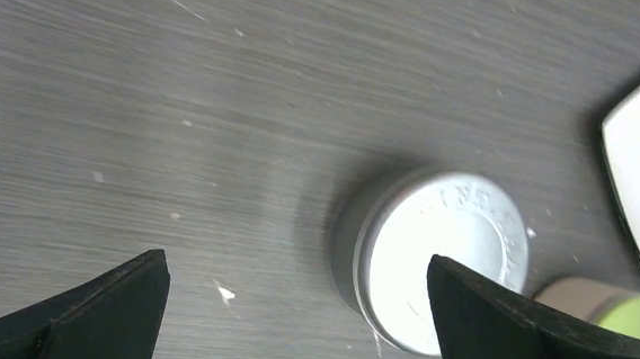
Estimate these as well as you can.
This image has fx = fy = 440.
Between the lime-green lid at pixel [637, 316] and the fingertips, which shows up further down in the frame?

The lime-green lid at pixel [637, 316] is further down in the frame.

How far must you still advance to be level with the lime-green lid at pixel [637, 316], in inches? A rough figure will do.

Around 3 inches to go.

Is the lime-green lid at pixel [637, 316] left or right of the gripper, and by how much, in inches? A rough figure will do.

About 11 inches to the right, I think.

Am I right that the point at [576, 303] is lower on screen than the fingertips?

Yes.

